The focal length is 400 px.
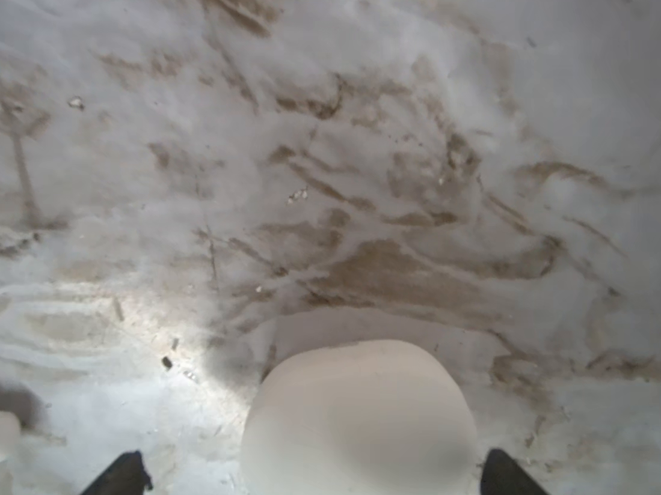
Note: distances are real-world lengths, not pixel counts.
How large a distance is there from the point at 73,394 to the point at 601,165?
167mm

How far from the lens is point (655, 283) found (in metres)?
0.120

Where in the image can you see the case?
[357,435]

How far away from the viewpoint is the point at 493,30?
10.5cm

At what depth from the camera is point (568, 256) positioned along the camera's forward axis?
0.385ft

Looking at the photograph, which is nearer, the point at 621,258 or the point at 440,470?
the point at 440,470

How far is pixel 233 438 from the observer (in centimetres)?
12.7

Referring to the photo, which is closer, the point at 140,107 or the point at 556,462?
the point at 140,107

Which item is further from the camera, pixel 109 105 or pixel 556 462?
pixel 556 462

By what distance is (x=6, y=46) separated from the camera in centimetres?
10.3

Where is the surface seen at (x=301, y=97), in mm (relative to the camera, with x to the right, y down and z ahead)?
(-8, -38, 107)

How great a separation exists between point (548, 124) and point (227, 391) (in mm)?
117

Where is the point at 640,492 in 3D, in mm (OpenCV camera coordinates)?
(98, 73, 133)

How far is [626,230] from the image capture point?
116 mm

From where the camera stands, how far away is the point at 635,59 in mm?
108

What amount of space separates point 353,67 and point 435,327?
0.238 feet

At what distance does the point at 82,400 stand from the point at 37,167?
0.221 feet

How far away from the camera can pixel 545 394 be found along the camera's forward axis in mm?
126
